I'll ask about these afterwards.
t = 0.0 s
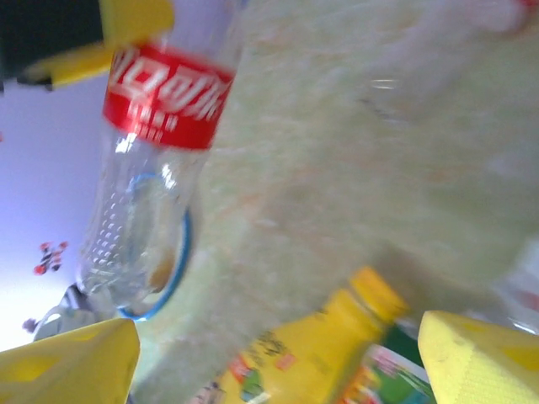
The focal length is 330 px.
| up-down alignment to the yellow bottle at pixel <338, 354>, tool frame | 0.115 m down. |
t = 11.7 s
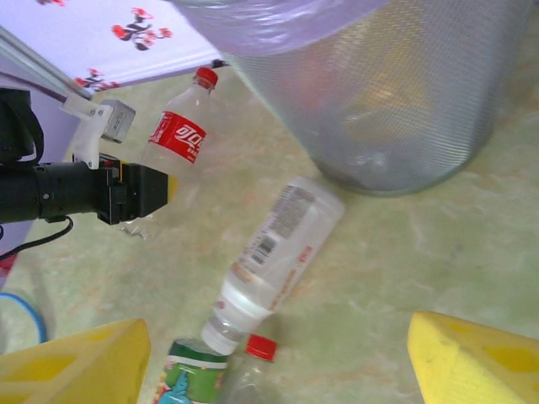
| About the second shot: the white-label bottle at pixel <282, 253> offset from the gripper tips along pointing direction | 0.204 m. |
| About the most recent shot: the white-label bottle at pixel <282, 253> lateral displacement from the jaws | 0.009 m to the right. |
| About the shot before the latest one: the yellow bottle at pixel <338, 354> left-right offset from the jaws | 0.043 m to the right. |
